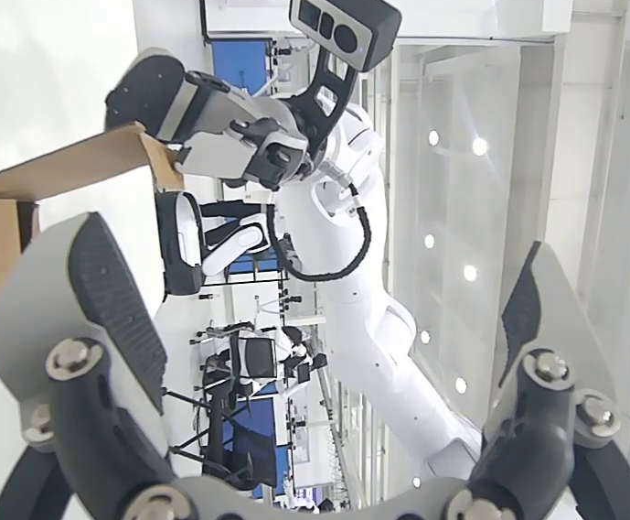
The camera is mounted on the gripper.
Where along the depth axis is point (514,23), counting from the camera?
4.18 metres
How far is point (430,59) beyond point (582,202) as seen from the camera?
1.31 metres
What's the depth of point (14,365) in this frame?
0.08 metres
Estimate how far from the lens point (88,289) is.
0.09 metres
